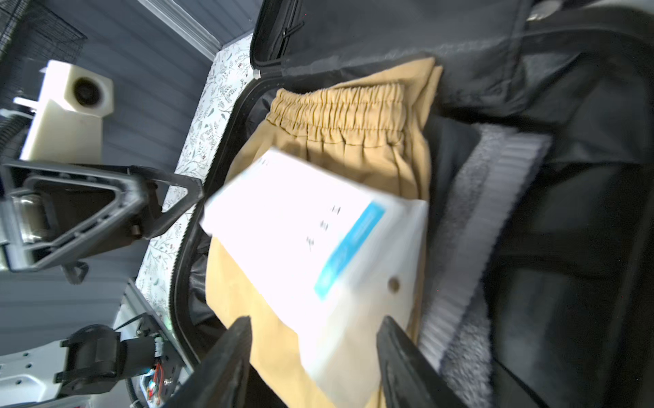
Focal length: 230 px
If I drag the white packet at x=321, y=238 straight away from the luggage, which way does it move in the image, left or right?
left

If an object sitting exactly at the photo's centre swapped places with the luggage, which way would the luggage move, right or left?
left

